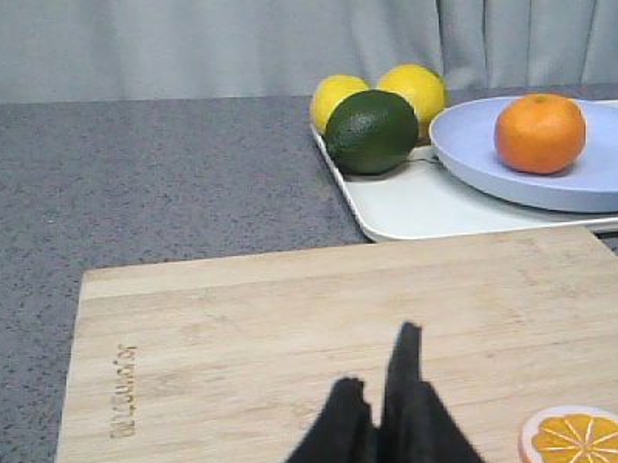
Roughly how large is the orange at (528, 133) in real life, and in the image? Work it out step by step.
Actual size ≈ 7.0 cm
Edge pixels: (495, 133), (584, 133)
Apparent size = 584 − 495 = 89 px
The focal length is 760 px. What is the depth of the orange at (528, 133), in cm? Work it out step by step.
Distance = focal length × actual size / apparent size = 760 × 7.0 / 89 = 59.8 cm
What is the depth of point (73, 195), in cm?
58.4
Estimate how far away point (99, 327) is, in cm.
40.0
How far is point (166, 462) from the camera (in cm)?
31.7
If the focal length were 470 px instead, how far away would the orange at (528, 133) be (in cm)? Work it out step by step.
Distance = focal length × actual size / apparent size = 470 × 7.0 / 89 = 37.0 cm
